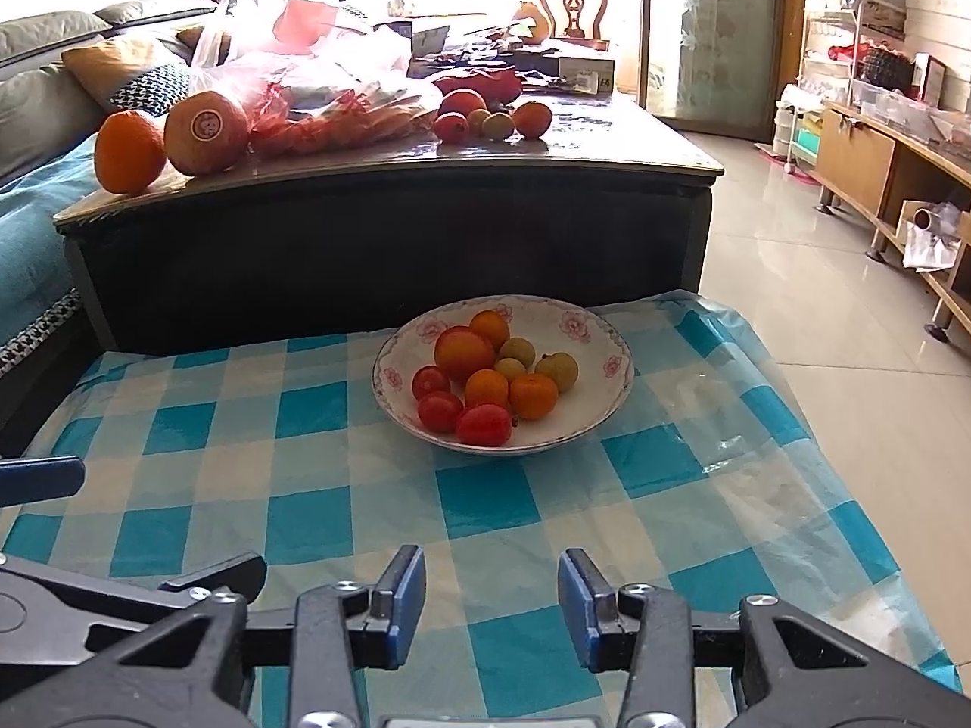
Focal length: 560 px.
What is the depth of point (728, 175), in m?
1.757
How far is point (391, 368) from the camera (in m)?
0.383
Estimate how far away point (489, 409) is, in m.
0.330
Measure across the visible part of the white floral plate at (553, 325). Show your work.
True span ≈ 17.0 cm
Opposite edges: (372, 376), (633, 376)
Span in the image = 633 - 372 = 261 px
